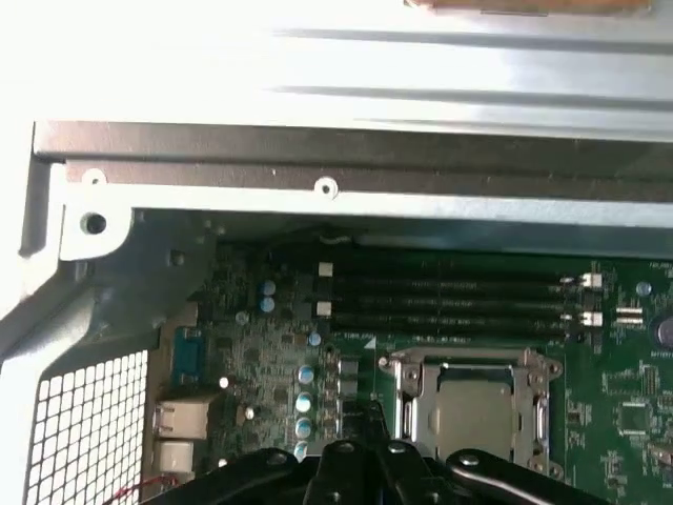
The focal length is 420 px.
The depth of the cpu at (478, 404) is 22cm.
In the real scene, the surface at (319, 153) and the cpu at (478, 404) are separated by 18cm, point to point.
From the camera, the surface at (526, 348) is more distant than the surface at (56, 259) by 14cm.
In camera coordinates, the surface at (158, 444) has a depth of 20cm.
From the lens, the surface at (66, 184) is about 9cm away.
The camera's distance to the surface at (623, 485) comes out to 23cm.
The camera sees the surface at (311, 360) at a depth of 23cm.
